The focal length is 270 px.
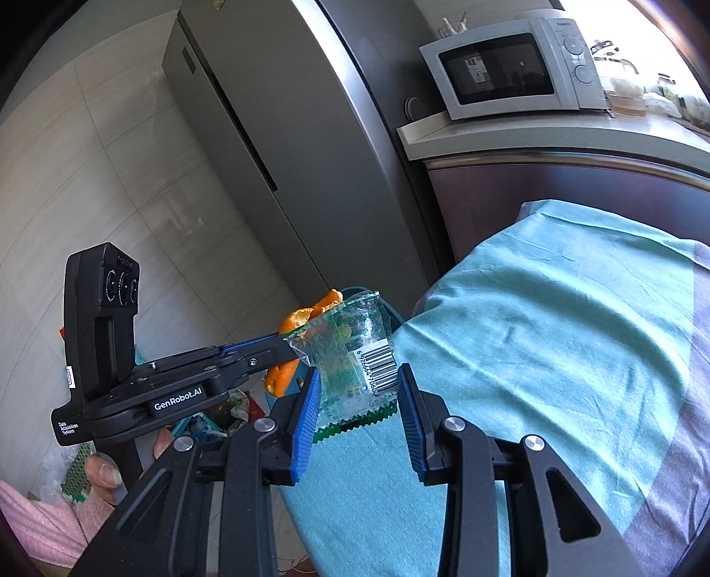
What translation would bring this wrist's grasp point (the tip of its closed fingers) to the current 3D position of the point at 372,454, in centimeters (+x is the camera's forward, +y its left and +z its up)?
(3.5, -0.9, -6.1)

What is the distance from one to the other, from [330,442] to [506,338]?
0.501 ft

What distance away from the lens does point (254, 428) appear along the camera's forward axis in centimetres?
7.6

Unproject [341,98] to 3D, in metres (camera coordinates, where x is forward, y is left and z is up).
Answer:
(0.454, 0.033, 0.444)

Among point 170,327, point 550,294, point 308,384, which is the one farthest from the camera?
point 170,327

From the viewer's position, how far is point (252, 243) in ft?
4.295

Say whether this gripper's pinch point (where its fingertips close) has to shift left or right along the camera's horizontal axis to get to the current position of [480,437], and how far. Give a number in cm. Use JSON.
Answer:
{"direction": "right", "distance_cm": 3.5}

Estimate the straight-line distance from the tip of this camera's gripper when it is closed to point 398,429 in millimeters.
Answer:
67

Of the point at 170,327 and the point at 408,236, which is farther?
the point at 170,327

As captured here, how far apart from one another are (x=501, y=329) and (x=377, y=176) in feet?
1.617

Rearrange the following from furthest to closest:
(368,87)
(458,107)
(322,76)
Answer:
1. (458,107)
2. (368,87)
3. (322,76)

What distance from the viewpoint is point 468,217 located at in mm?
593

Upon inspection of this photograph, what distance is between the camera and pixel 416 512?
123mm

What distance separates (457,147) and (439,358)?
49.4cm

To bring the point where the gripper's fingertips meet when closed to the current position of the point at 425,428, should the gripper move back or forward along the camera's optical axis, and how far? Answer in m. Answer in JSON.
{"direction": "back", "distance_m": 0.053}

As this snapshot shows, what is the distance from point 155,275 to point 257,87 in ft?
3.062

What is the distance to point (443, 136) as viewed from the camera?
504mm

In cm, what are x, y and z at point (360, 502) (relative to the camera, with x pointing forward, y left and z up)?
(14.1, -0.2, -12.3)

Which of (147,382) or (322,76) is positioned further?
(322,76)

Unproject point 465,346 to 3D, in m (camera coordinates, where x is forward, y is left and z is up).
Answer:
(0.198, -0.083, -0.030)

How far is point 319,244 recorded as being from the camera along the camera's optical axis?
3.122ft

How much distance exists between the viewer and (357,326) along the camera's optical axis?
0.429 feet

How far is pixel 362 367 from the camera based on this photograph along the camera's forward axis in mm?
118

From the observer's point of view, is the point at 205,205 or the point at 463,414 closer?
the point at 463,414

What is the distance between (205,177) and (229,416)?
1230 millimetres

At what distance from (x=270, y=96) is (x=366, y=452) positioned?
0.811 meters

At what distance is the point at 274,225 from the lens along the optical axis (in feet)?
3.533
